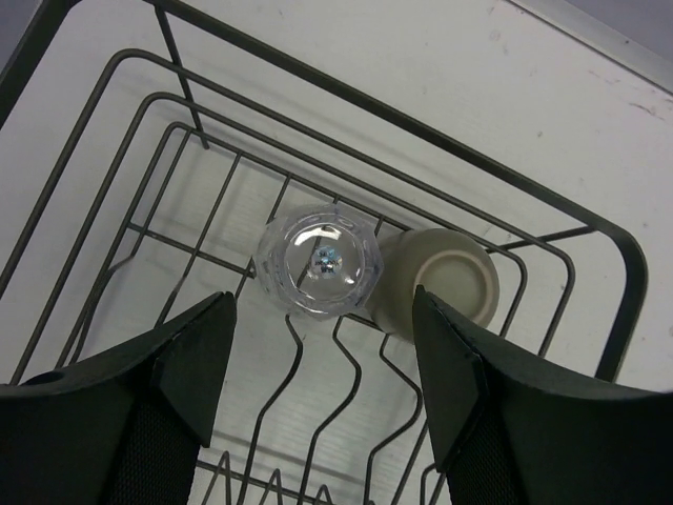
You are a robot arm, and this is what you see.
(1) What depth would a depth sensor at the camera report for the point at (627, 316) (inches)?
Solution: 6.7
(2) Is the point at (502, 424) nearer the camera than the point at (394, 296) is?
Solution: Yes.
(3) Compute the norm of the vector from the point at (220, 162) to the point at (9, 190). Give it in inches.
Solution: 4.7
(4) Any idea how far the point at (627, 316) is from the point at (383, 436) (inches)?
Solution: 6.4
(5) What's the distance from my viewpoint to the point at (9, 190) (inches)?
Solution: 9.2
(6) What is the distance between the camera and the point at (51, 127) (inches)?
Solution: 9.3
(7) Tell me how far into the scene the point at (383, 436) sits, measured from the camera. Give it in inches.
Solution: 10.4
